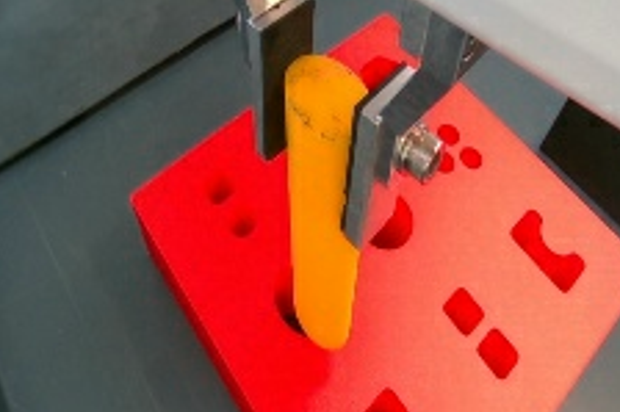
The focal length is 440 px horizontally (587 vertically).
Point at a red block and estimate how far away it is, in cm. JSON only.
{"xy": [488, 294], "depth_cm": 25.0}
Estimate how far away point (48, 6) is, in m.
0.327
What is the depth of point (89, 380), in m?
0.272
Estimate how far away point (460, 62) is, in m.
0.098
